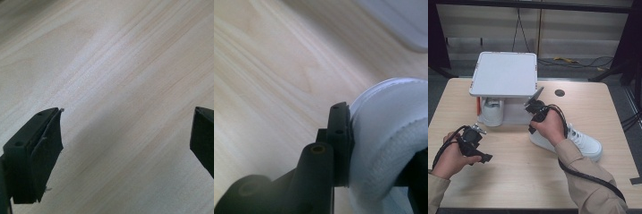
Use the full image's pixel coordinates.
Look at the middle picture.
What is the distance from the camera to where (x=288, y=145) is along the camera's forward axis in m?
0.179

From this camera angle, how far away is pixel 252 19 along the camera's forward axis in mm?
185

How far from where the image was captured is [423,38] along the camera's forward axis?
139 mm

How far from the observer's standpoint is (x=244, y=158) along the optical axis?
7.47 inches

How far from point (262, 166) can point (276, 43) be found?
113mm

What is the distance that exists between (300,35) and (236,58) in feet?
0.210

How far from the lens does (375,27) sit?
15.7cm

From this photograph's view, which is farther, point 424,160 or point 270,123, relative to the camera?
point 270,123

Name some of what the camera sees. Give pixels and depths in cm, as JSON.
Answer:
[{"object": "white padded collar", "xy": [423, 133], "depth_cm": 6.8}]

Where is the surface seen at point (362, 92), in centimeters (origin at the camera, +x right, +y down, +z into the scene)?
(3.5, -1.2, 16.1)

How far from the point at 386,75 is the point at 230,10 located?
0.509 feet

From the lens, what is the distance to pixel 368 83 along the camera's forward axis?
0.523ft

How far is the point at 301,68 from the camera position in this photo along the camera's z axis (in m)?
0.174

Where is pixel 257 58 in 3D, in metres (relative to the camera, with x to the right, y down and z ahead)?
(-0.057, -0.044, 0.184)

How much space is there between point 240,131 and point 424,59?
0.175 meters

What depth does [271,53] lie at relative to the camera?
18.1 centimetres

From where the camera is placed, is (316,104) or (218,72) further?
(218,72)
